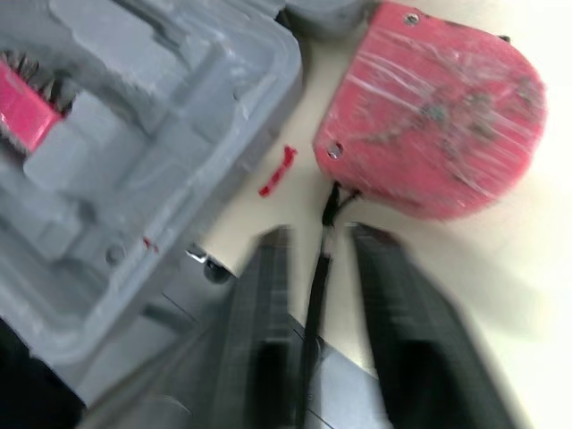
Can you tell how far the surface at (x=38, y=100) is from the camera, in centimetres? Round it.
Its depth is about 11 centimetres.
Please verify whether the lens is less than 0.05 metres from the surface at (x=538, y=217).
no
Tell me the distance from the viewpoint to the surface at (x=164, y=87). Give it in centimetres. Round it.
That's 12 centimetres.
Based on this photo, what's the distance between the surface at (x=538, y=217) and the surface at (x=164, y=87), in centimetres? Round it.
Best guess: 12 centimetres.
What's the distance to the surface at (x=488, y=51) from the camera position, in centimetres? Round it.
10 centimetres from the camera.
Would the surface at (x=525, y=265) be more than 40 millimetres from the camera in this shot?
yes
